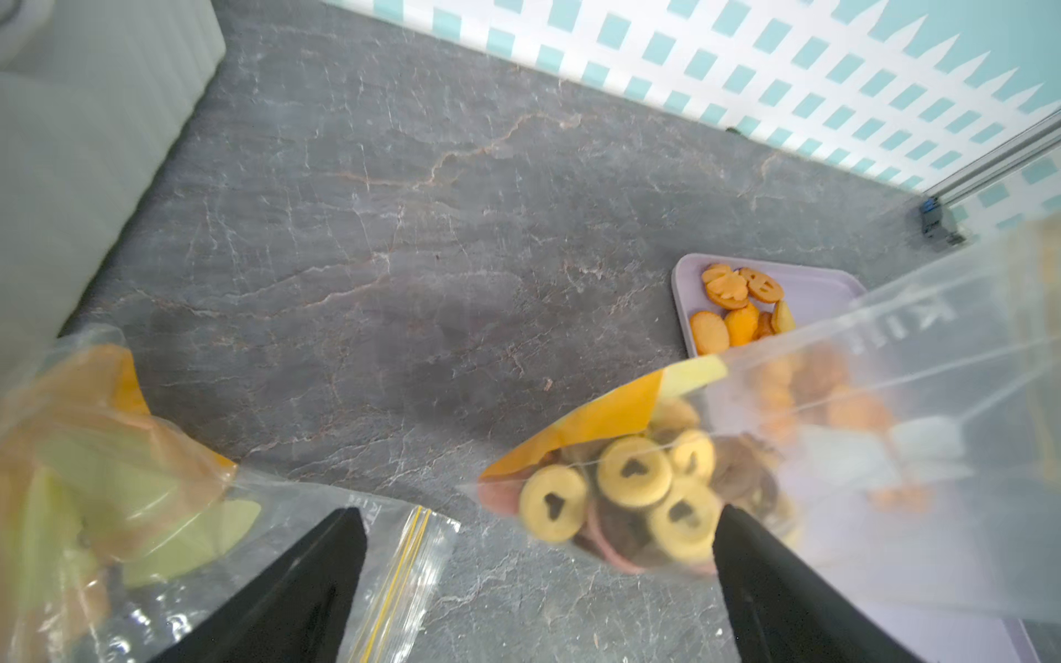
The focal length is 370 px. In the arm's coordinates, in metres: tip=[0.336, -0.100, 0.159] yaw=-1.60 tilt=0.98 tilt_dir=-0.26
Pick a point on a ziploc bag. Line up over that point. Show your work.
Ziploc bag: pixel (141, 528)
Going straight down, the gripper lands at: (454, 525)
Gap right in the picture ≈ -0.141 m
Gap up in the picture ≈ -0.001 m
Picture right, in the arm's axes = (cos(yaw), sin(yaw)) = (cos(-1.60), sin(-1.60)) = (-0.029, -1.000)
Picture up, in the arm's axes = (-sin(yaw), cos(yaw)) = (1.000, -0.029)
Move = gap right × picture right + gap up × picture up = -0.141 × (-0.029, -1.000) + (-0.001) × (1.000, -0.029) = (0.003, 0.141) m
New position = tip + move = (0.336, -0.100) + (0.003, 0.141) = (0.339, 0.041) m
Length of the move = √(0.003² + 0.141²) = 0.141 m
Lined up already (within 0.02 m)? 0.141 ≥ 0.02, so no
